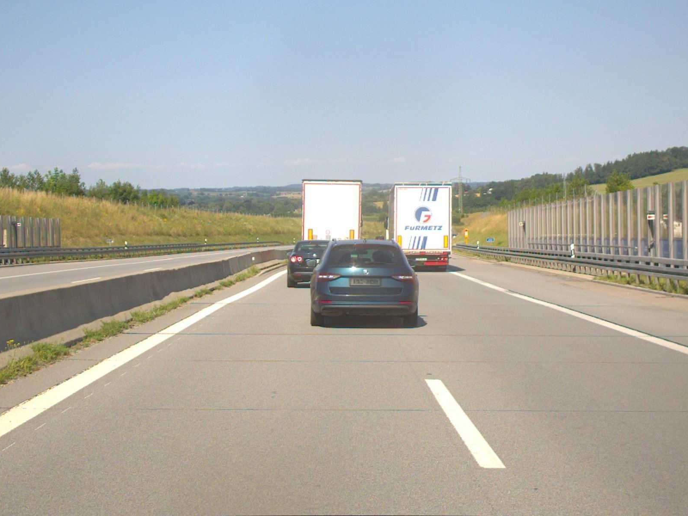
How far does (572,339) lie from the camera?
21664 millimetres

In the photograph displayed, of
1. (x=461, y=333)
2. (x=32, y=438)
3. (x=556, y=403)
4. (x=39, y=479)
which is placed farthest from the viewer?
(x=461, y=333)

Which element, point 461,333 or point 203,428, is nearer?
point 203,428

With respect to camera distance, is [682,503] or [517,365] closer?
[682,503]

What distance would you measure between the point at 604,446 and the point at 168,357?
8.58 metres

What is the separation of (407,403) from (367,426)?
5.38 ft

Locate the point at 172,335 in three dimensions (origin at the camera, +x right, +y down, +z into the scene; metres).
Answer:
(-2.54, 1.14, 21.78)

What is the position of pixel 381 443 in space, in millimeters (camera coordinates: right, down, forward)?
(274, 1344, 10713)

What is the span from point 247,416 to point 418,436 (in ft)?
5.93

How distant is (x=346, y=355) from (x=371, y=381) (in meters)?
3.37

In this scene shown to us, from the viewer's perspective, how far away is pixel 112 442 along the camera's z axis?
10735 mm

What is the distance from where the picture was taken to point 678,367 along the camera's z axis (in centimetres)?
1728

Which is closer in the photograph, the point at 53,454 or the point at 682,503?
the point at 682,503

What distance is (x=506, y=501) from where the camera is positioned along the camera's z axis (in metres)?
8.54

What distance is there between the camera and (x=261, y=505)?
8.35m

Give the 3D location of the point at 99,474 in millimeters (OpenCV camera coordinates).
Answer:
(-1549, 1362, 9317)

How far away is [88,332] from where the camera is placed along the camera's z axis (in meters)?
20.4

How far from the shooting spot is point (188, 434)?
11239mm

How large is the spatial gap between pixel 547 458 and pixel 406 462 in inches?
39.2

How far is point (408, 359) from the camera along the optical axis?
17.9 metres

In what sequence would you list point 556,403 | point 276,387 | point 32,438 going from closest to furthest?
point 32,438, point 556,403, point 276,387

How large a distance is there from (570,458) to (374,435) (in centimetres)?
170

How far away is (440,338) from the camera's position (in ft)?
71.4
